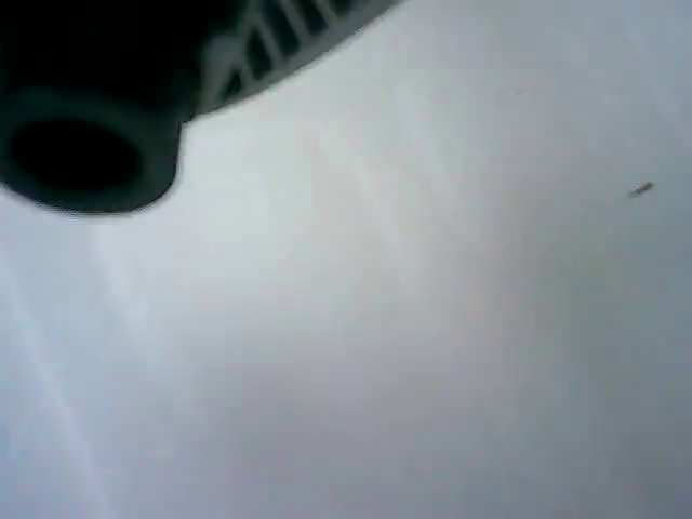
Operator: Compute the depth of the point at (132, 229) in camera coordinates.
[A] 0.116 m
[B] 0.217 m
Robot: B
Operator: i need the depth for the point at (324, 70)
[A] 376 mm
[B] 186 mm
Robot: B
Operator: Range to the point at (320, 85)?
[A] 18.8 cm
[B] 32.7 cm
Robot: A
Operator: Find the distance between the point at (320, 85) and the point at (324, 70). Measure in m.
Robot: 0.006 m
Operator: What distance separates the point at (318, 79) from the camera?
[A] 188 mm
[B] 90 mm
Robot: A
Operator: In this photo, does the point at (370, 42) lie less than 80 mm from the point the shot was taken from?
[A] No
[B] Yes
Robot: A
